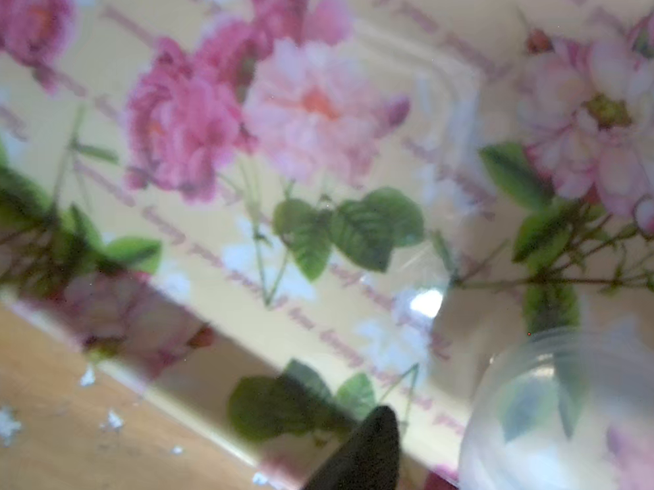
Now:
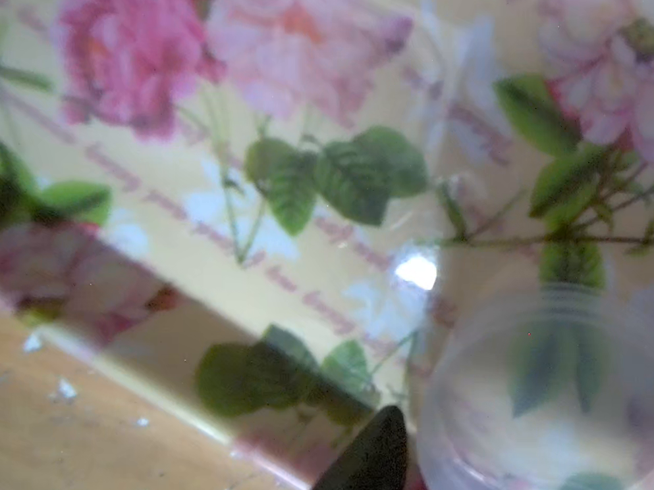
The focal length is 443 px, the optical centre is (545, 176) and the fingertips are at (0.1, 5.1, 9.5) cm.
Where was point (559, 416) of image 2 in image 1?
[545, 442]
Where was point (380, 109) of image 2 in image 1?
[384, 173]
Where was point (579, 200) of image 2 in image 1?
[555, 247]
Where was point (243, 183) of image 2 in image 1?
[270, 236]
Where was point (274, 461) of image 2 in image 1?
[293, 482]
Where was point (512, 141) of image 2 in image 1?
[496, 197]
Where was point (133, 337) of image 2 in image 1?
[177, 371]
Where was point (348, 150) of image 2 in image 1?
[358, 208]
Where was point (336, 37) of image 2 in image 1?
[348, 115]
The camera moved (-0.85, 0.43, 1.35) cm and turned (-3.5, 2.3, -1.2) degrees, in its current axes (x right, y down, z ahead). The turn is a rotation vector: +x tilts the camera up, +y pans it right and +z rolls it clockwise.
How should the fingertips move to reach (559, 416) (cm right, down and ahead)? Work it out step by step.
In image 1: (545, 442)
Lens distortion: small
With the camera's turn undone = (545, 442) rotated by (3.5, -2.3, 1.2) degrees = (522, 406)
Parallax in x = 522 − 559 = -37 px
Pixels from centre = 522 − 545 = -23 px
Depth = (focal length × move right − pixels from centre × move ahead) ÷ parallax = (443 × (-0.85) − (-23) × 1.35) ÷ (-37) = (-376.55 − (-31.05)) ÷ (-37) = -345.5 ÷ (-37) = 9.3 cm
Right of the camera ≈ 0.3 cm
Down from the camera ≈ 4.7 cm
From the fingertips = (right, down, depth) − fingertips = (0.3, 4.7, 9.3) − (0.1, 5.1, 9.5) = (0.2, -0.4, -0.2) cm
Would the fingertips close on that exact spot? yes
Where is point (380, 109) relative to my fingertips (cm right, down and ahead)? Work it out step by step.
In image 1: (384, 173)
Lens distortion: small, but non-square pixels can throw off triangulation
Depth by eye ≈ 8.4 cm
Right of the camera = (x − centre x) × depth ÷ focal length = (380 − 545) × 8.4 ÷ 443 = -3.1 cm
Down from the camera = (y − centre y) × depth ÷ focal length = (109 − 176) × 8.4 ÷ 443 = -1.3 cm
From the fingertips = (right, down, depth) − fingertips = (-3.1, -1.3, 8.4) − (0.1, 5.1, 9.5) = (-3.2, -6.4, -1.1) cm
Would the fingertips close on that exact spot? no
